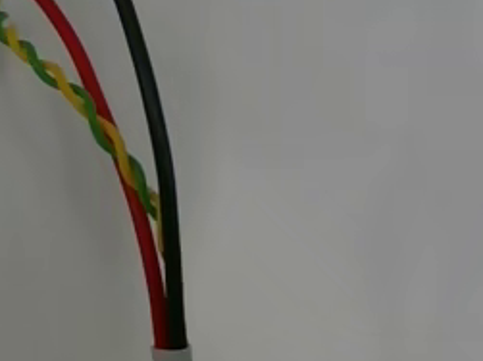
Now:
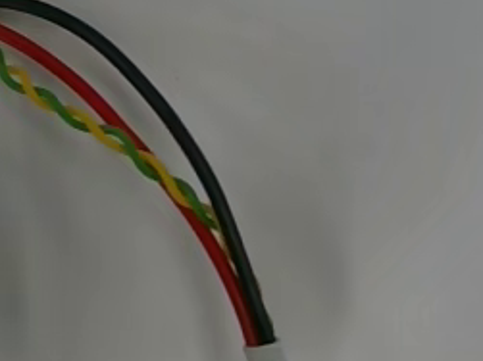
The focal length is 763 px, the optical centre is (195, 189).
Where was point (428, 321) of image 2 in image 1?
[449, 287]
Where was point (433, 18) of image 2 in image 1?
[459, 25]
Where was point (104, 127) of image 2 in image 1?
moved
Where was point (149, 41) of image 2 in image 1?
[221, 38]
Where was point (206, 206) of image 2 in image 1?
moved
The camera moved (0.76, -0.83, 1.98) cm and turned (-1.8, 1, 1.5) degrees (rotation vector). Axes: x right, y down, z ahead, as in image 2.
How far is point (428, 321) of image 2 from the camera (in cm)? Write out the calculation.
Match in image 1: (449, 287)
Lens distortion: small
With the camera's turn undone = (449, 287) rotated by (1.8, -1, -1.5) degrees = (436, 256)
Parallax in y = 256 - 321 = -65 px
Pixels from centre = 256 - 189 = 67 px
Depth = (focal length * move down - pixels from centre * move ahead) / parallax = (763 * (-0.83) - 67 * 1.98) / (-65) = (-633.29 - 132.66) / (-65) = -765.95 / (-65) = 11.8 cm
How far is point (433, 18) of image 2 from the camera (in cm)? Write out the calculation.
Match in image 1: (459, 25)
Lens distortion: small
With the camera's turn undone = (459, 25) rotated by (1.8, -1, -1.5) degrees = (441, -6)
Parallax in y = -6 - 18 = -24 px
Pixels from centre = -6 - 189 = -195 px
Depth = (focal length * move down - pixels from centre * move ahead) / parallax = (763 * (-0.83) - (-195) * 1.98) / (-24) = (-633.29 - (-386.1)) / (-24) = -247.19 / (-24) = 10.3 cm
